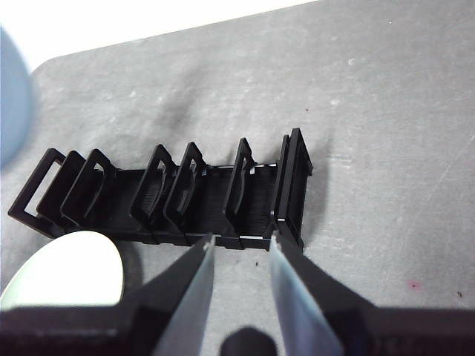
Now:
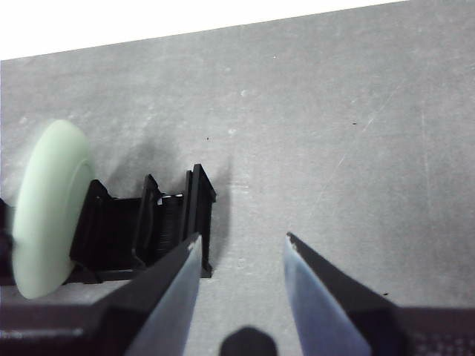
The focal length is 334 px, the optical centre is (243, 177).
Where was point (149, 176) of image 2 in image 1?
[244, 139]
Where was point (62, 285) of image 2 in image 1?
[157, 244]
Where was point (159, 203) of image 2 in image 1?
[252, 172]
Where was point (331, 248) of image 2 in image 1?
[457, 238]
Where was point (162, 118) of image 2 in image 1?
[259, 90]
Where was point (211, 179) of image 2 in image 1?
[309, 150]
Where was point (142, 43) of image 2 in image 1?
[245, 19]
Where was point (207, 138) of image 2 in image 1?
[306, 109]
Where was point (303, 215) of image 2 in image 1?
[421, 196]
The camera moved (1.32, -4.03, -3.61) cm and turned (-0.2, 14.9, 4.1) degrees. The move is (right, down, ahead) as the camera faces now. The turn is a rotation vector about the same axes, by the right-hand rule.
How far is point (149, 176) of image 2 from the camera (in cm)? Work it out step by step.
Match in image 1: (244, 139)
Lens distortion: small
Corrected for the turn = (244, 139) rotated by (0.2, -14.9, -4.1) degrees = (152, 140)
Shift in y = 140 - 176 = -36 px
Pixels from centre = 140 - 177 = -37 px
Depth = (focal length * move down - pixels from centre * move ahead) / shift = (334 * (-4.03) - (-37) * (-3.61)) / (-36) = (-1346.02 - 133.57) / (-36) = -1479.59 / (-36) = 41.1 cm
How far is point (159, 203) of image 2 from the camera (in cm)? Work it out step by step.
Match in image 1: (252, 172)
Lens distortion: small
Corrected for the turn = (252, 172) rotated by (0.2, -14.9, -4.1) degrees = (163, 173)
Shift in y = 173 - 203 = -30 px
Pixels from centre = 173 - 177 = -4 px
Depth = (focal length * move down - pixels from centre * move ahead) / shift = (334 * (-4.03) - (-4) * (-3.61)) / (-30) = (-1346.02 - 14.44) / (-30) = -1360.46 / (-30) = 45.3 cm
